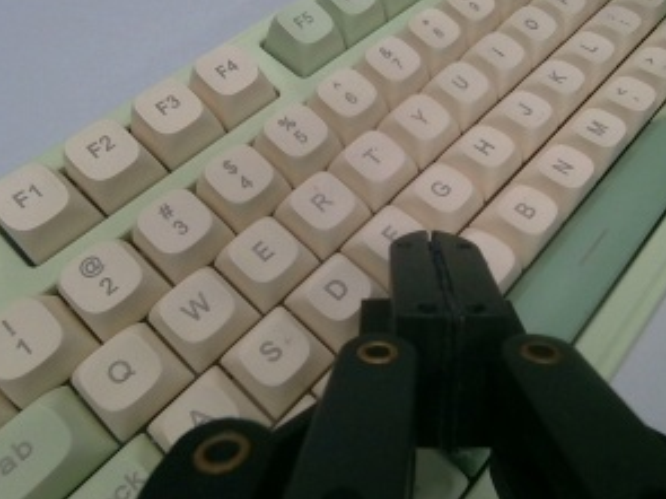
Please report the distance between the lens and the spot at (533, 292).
Approximately 11.0 cm
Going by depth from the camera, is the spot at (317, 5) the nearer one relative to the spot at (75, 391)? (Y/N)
N
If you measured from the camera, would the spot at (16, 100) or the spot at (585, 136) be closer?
The spot at (585, 136)
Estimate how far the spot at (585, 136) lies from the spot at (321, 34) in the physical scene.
Approximately 8.1 cm
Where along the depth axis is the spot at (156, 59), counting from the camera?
Approximately 19.5 cm
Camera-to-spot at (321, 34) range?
Approximately 14.3 cm
